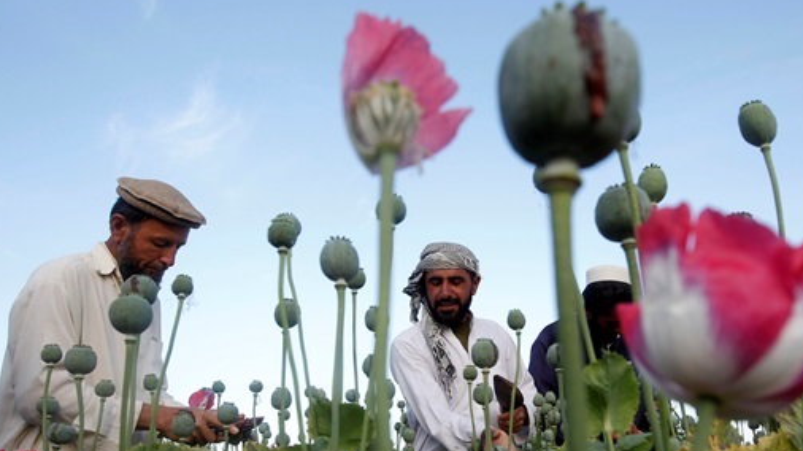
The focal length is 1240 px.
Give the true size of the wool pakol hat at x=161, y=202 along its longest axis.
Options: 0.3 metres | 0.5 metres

0.3 metres

